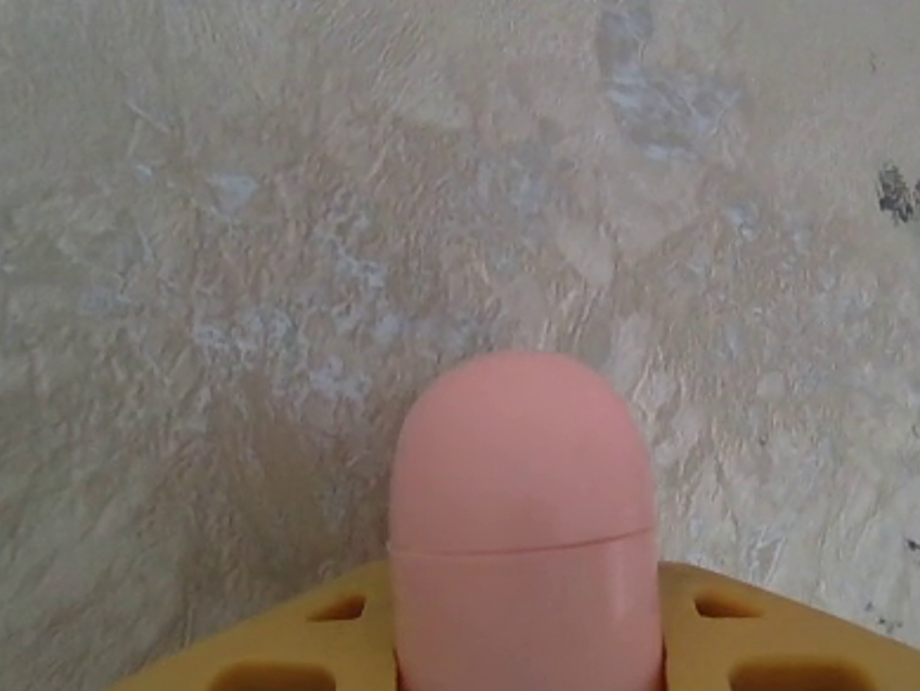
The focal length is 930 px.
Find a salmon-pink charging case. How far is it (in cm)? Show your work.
Pixel: (526, 595)
Edge pixels: (395, 607), (657, 594)
Size in the image = √((657 - 395)² + (607 - 594)²) = 262 px
True size ≈ 2.1 cm
Distance = focal length × true size / size in the image = 930 × 2.1 / 262 = 7.5 cm
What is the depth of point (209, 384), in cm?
10.6
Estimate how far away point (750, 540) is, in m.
0.150
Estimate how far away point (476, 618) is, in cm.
6.8
